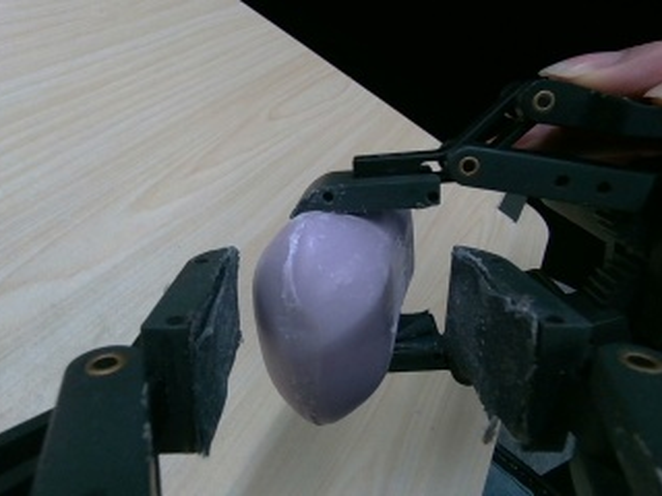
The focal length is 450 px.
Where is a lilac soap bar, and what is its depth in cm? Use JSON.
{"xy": [336, 263], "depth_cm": 10.6}
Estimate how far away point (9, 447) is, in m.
0.063
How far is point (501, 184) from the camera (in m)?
0.115
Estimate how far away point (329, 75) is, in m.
0.461
